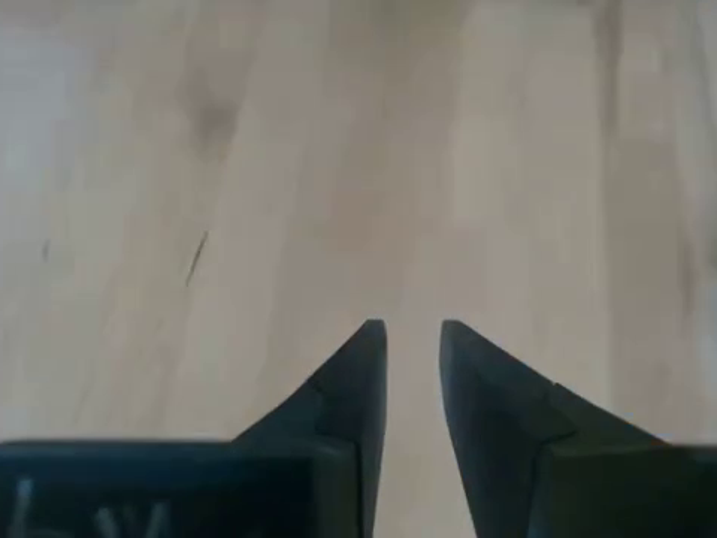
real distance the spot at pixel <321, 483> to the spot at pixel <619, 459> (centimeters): 3
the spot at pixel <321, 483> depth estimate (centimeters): 4
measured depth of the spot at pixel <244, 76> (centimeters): 33
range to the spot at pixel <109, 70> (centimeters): 33
